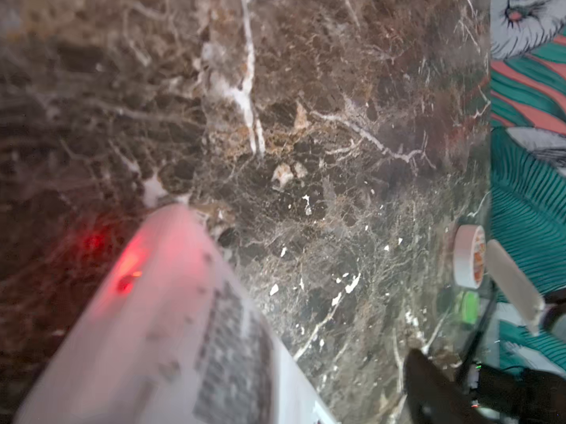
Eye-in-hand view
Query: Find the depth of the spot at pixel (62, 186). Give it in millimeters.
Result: 89 millimeters
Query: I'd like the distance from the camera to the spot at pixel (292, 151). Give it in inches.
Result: 6.1 inches
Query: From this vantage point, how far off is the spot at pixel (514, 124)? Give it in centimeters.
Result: 56.1 centimeters
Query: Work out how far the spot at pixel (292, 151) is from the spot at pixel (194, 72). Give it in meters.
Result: 0.062 meters
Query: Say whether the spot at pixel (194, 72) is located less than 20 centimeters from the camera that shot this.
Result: Yes
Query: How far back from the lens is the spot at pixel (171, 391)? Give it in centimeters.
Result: 7.6 centimeters
